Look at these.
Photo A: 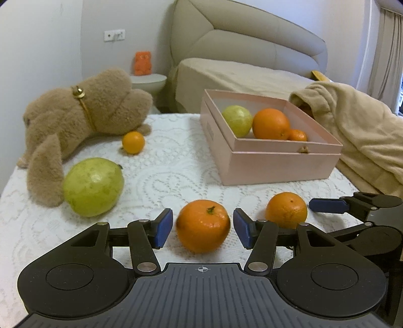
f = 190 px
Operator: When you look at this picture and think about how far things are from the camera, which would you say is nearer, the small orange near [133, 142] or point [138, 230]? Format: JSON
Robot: {"value": "point [138, 230]"}
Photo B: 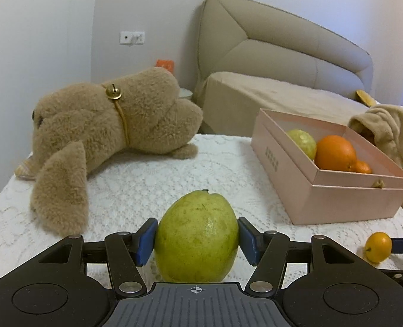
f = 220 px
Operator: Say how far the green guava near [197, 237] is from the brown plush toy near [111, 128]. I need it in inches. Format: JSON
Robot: {"value_in": 6.5}
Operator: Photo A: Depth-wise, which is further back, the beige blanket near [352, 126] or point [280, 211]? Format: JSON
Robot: {"value": "beige blanket near [352, 126]"}
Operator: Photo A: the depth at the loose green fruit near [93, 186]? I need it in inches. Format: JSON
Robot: {"value_in": 6.0}
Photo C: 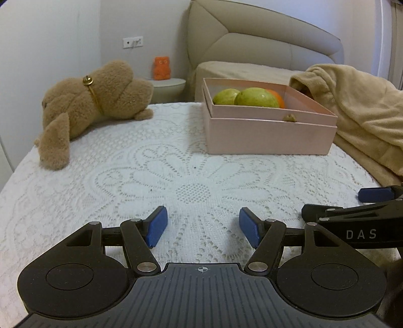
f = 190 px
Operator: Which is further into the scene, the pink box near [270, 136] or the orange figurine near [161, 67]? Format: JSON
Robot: {"value": "orange figurine"}
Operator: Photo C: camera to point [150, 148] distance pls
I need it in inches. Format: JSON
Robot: {"value_in": 10.2}
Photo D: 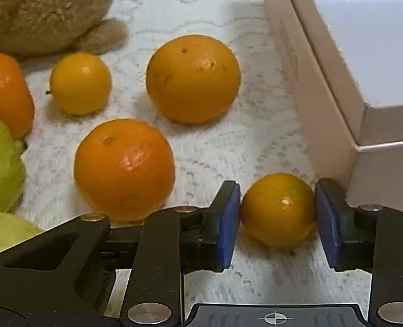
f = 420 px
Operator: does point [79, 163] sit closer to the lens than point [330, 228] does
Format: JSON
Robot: {"value": false}
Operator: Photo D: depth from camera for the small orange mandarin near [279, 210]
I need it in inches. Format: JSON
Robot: {"value_in": 5.6}
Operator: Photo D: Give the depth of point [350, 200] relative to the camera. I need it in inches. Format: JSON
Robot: {"value_in": 5.9}
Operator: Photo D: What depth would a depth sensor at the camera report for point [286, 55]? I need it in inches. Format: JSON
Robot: {"value_in": 8.9}
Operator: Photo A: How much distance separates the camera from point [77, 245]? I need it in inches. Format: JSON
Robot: {"value_in": 2.8}
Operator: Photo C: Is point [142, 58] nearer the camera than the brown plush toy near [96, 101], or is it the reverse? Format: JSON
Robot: {"value": "brown plush toy near [96, 101]"}
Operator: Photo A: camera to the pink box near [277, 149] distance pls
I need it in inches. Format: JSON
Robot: {"value_in": 8.7}
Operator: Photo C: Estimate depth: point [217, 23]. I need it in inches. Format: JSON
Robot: {"value_in": 44.5}
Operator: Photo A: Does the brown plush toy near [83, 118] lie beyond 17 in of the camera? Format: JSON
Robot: {"value": false}
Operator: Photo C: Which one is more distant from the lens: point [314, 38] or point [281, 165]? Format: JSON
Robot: {"value": "point [314, 38]"}
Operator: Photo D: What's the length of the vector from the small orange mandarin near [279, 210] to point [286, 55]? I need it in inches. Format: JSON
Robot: {"value_in": 4.5}
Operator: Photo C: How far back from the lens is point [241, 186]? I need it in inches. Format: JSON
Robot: {"value_in": 7.9}
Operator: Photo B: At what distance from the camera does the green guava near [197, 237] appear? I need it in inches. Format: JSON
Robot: {"value_in": 4.3}
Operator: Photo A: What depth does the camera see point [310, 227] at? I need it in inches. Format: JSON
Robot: {"value_in": 3.3}
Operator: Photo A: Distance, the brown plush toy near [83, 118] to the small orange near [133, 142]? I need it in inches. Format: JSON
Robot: {"value_in": 3.3}
